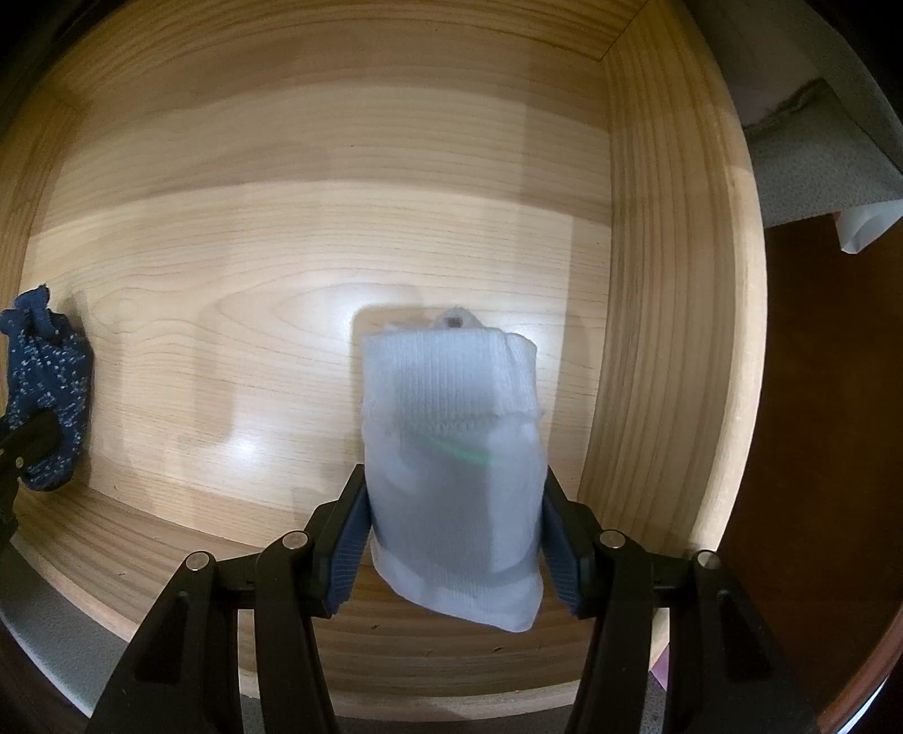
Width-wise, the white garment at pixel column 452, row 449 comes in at 0.046 m.
